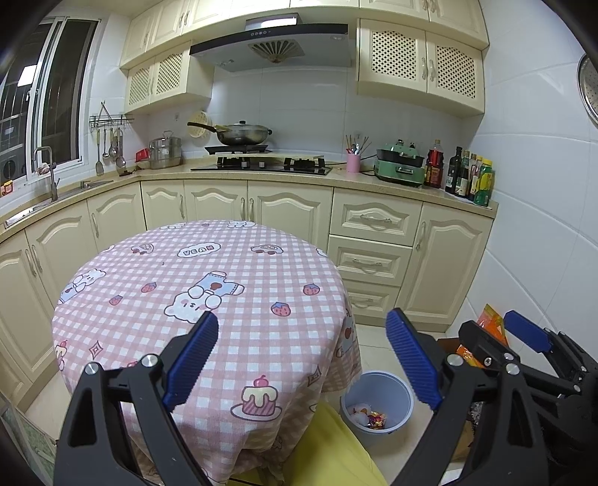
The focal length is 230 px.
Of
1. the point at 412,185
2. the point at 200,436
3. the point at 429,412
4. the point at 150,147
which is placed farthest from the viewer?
the point at 150,147

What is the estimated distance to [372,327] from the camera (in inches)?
48.86

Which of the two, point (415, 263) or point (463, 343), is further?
point (415, 263)

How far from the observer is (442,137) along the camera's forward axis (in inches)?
46.39

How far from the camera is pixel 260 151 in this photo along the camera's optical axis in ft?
4.308

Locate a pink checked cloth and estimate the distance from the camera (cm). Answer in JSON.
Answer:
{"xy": [209, 299], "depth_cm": 32.2}

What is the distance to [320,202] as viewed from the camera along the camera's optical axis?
39.70 inches

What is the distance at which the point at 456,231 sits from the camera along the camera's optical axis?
2.966ft

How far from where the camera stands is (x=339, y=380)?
0.431 meters

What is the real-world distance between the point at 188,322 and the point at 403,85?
132.9 centimetres

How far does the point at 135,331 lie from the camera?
0.237m

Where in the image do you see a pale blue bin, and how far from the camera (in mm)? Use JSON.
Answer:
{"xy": [378, 402], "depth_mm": 726}

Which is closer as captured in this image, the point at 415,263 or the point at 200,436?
the point at 200,436

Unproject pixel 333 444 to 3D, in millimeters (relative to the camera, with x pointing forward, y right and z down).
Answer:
(275, 54, 319)

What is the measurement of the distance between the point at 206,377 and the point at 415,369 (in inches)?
8.17

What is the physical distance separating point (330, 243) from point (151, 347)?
931mm

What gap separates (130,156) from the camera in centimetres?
149.6

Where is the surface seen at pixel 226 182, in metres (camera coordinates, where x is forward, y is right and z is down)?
(1.067, -0.371, -0.335)

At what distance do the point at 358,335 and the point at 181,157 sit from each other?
188.9 centimetres
